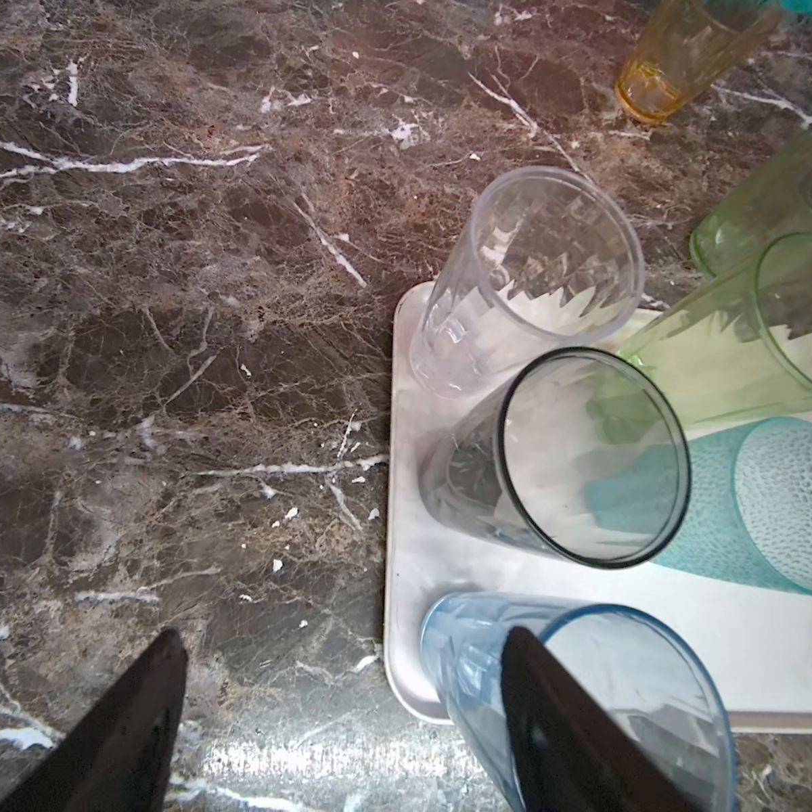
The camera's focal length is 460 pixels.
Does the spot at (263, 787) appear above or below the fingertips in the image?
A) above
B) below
B) below

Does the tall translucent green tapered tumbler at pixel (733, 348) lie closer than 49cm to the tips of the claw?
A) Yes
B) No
A) Yes

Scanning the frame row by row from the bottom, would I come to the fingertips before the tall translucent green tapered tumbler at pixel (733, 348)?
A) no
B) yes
B) yes

